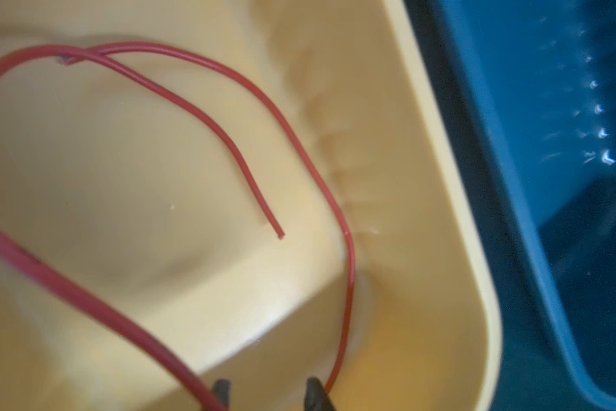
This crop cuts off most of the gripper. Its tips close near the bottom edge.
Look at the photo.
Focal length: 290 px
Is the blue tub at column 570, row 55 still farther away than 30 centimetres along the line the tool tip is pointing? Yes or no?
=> no
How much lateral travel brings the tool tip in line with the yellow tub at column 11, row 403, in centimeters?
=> left: 8.1 centimetres
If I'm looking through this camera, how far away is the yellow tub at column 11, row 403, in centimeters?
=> 9.4 centimetres
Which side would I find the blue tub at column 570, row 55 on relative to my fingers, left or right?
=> right
